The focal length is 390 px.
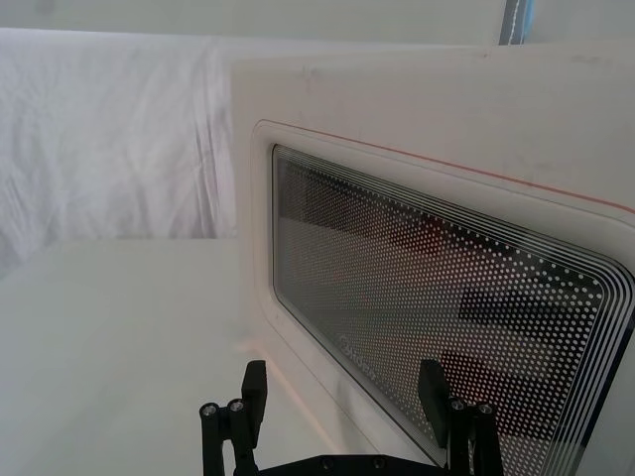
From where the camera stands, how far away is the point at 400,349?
0.205 m

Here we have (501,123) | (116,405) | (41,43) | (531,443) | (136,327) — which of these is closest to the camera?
(501,123)

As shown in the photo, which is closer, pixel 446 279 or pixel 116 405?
pixel 446 279

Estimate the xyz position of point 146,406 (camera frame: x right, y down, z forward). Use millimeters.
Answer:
(-138, 133, 310)

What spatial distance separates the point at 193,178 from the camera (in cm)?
64.4

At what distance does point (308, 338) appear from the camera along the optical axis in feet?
0.928

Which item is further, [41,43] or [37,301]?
[41,43]

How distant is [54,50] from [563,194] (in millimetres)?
689

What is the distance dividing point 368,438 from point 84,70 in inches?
24.71

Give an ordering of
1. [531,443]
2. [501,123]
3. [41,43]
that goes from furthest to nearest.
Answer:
[41,43]
[531,443]
[501,123]

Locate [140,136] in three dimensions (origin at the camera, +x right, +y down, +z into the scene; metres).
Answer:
(-0.283, -0.161, 0.614)

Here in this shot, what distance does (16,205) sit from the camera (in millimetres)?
631

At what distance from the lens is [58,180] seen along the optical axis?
0.626 m

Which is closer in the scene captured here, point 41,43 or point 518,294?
point 518,294

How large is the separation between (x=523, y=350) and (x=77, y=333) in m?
0.403

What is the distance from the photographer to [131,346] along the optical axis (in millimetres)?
374

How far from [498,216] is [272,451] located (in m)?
0.224

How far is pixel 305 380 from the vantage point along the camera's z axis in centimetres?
30.1

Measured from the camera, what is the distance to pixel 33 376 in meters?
0.336

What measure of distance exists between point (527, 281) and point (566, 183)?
0.156 feet

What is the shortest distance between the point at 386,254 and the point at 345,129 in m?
0.066

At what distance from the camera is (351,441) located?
256mm

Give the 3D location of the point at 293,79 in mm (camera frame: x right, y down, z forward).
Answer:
(-16, -92, 227)
